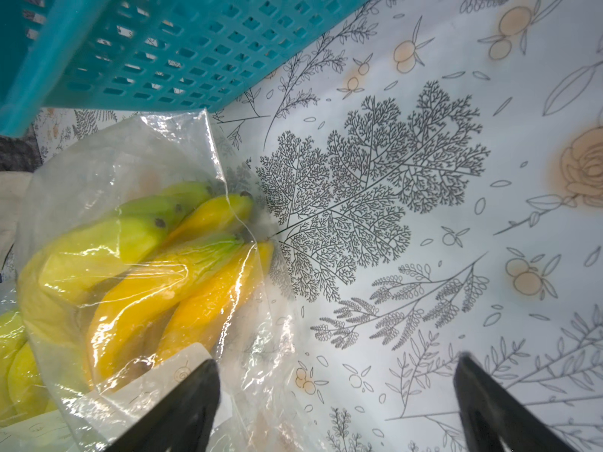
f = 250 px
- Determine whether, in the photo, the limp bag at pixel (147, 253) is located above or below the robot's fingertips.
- above
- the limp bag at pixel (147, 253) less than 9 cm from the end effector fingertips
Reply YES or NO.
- NO
